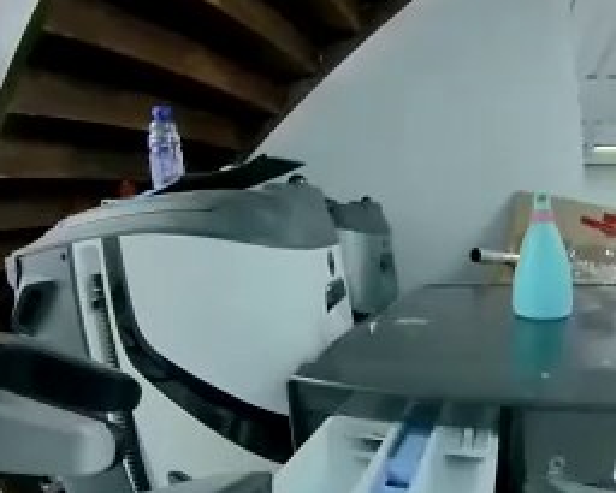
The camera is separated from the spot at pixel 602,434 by 0.18 metres.
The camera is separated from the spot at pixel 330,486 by 0.27 metres.
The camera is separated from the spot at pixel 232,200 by 0.61 metres.
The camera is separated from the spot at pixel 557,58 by 1.38 metres.
